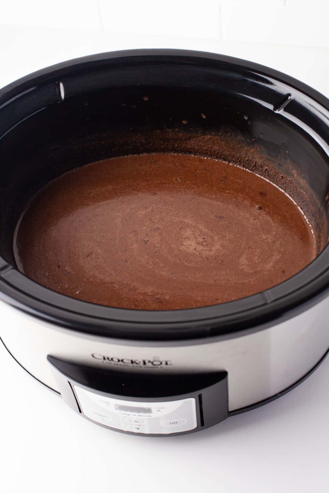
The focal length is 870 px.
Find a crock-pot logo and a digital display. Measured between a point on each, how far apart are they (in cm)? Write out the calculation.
Crock-pot logo: pixel (132, 362), depth ≈ 68.2 cm
Digital display: pixel (133, 409), depth ≈ 70.9 cm
Difference across the image ≈ 4.1 cm
Depth difference = 70.9 - 68.2 = 2.7 cm
Distance = sqrt(difference across the image^2 + depth difference^2) = sqrt(4.1^2 + 2.7^2) = 4.9 cm
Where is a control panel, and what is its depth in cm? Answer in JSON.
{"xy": [143, 398], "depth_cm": 69.4}
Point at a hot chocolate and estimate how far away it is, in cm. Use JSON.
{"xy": [162, 232], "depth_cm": 92.0}
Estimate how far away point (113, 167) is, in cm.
101.3
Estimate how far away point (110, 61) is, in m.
0.935
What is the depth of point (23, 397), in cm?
80.1
